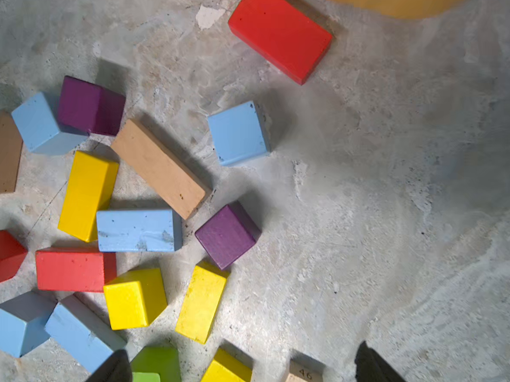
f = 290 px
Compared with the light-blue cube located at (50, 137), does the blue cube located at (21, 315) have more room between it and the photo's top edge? yes
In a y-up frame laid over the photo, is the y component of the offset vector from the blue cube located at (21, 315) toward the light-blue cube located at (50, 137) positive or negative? positive
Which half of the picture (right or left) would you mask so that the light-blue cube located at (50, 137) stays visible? right
